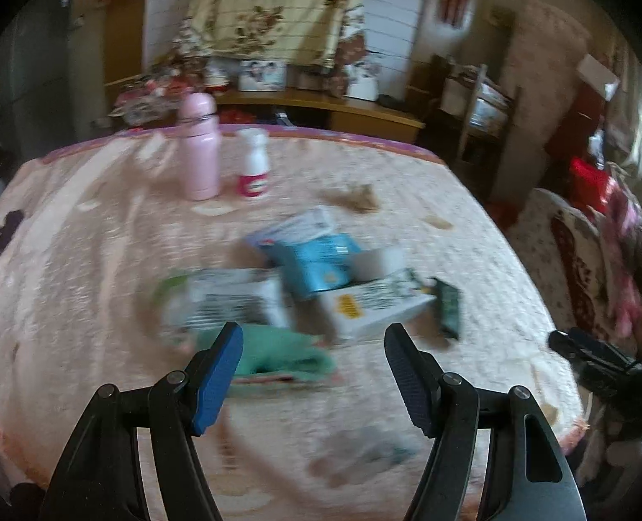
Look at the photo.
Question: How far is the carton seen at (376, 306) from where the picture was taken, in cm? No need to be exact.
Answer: 24 cm

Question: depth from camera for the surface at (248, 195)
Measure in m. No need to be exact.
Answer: 0.38 m

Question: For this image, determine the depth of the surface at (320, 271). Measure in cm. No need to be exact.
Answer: 25 cm

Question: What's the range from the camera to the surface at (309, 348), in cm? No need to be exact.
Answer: 20 cm

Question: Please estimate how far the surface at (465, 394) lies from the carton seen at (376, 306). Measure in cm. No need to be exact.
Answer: 18 cm

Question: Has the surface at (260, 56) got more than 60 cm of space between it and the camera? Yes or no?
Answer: yes

